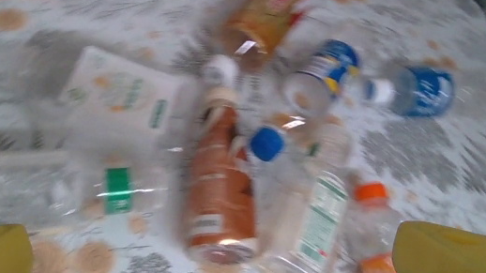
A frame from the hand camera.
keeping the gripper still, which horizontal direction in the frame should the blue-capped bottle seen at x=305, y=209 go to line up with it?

Left

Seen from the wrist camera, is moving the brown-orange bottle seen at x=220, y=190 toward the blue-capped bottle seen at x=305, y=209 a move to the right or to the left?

Right

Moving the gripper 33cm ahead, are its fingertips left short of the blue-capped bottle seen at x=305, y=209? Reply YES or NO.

NO

